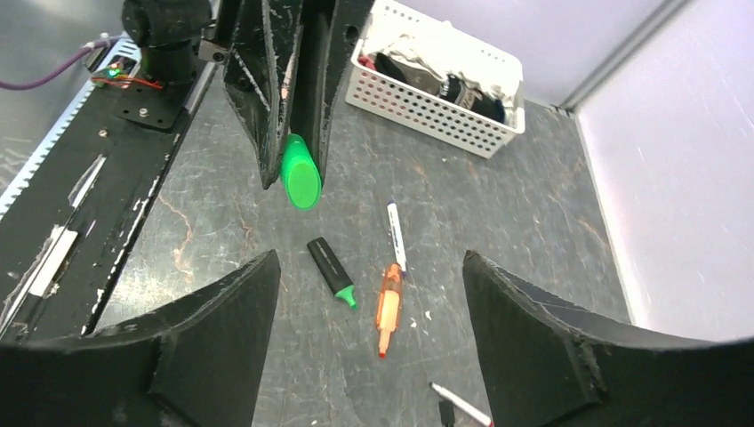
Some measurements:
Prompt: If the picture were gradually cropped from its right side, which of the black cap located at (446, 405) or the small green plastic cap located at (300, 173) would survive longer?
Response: the small green plastic cap

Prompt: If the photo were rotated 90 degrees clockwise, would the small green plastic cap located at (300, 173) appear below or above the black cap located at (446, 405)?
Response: above

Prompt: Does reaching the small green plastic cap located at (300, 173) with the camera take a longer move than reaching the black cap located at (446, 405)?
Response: no

